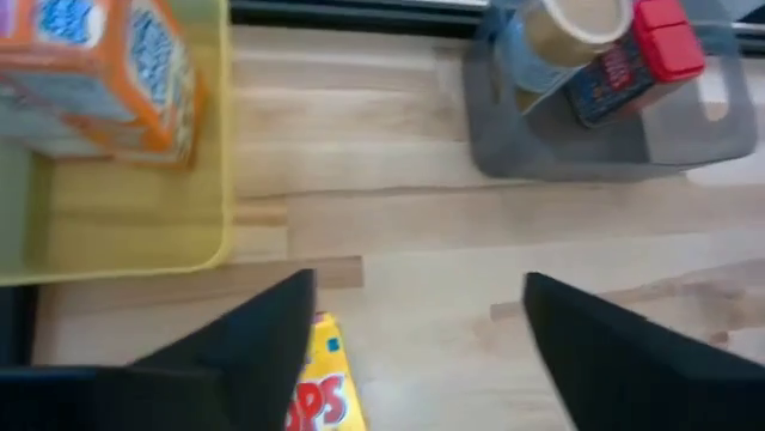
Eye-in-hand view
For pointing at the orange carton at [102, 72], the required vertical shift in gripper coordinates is up.
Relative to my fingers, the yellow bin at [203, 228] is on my left.
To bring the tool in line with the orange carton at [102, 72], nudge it left.
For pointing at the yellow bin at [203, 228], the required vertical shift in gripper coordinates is down.
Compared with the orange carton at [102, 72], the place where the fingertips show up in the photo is lower.
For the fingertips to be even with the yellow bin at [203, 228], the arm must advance 15.0 centimetres.
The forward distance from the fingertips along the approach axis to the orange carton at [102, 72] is 7.1 centimetres.
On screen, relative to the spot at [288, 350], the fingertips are higher.
